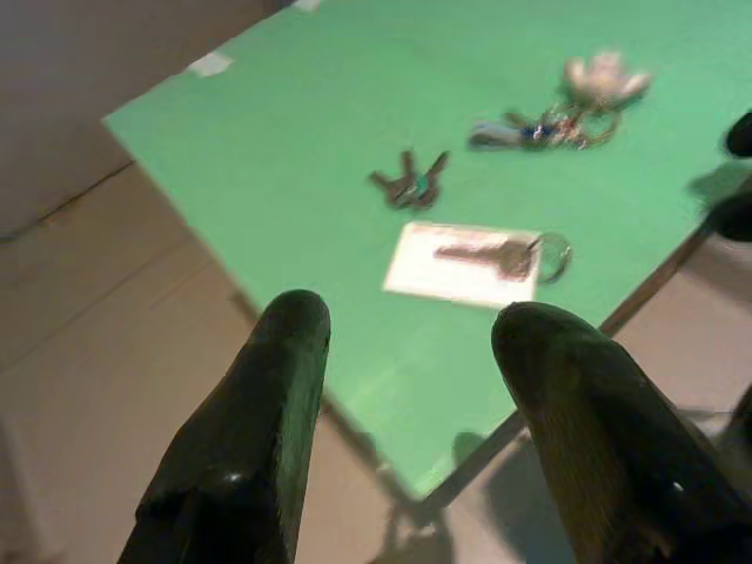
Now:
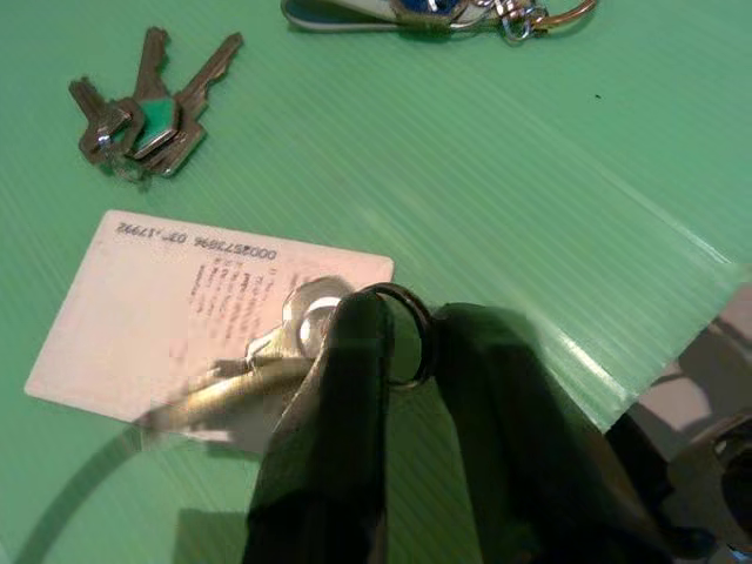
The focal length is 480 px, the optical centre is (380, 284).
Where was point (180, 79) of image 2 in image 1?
[423, 170]
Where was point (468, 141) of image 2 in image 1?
[562, 187]
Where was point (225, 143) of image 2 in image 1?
[451, 195]
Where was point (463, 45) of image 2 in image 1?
[553, 151]
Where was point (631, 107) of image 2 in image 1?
[631, 170]
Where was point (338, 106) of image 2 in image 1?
[501, 177]
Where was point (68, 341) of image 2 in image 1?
[404, 268]
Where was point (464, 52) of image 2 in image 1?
[554, 153]
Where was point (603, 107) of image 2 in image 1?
[619, 171]
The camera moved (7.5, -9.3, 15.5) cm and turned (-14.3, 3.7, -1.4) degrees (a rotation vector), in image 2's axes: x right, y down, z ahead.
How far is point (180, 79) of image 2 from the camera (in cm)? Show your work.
In image 1: (423, 170)
Lens distortion: small
With the camera's turn undone = (423, 170) rotated by (14.3, -3.7, 1.4) degrees = (399, 34)
Disparity in x = 399 − 180 = 219 px
Pixels from centre = 399 − 380 = 19 px
Depth = (focal length × move right − pixels from centre × move ahead) ÷ disparity = (480 × 7.5 − 19 × 15.5) ÷ 219 = (3600 − 294.5) ÷ 219 = 3305.5 ÷ 219 = 15.1 cm
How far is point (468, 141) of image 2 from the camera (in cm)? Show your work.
In image 1: (562, 187)
Lens distortion: small
With the camera's turn undone = (562, 187) rotated by (14.3, -3.7, 1.4) degrees = (545, 61)
Disparity in y = 61 − 141 = -80 px
Pixels from centre = 61 − 284 = -223 px
Depth = (focal length × move down − pixels from centre × move ahead) ÷ disparity = (480 × (-9.3) − (-223) × 15.5) ÷ (-80) = (-4464 − (-3456.5)) ÷ (-80) = -1007.5 ÷ (-80) = 12.6 cm
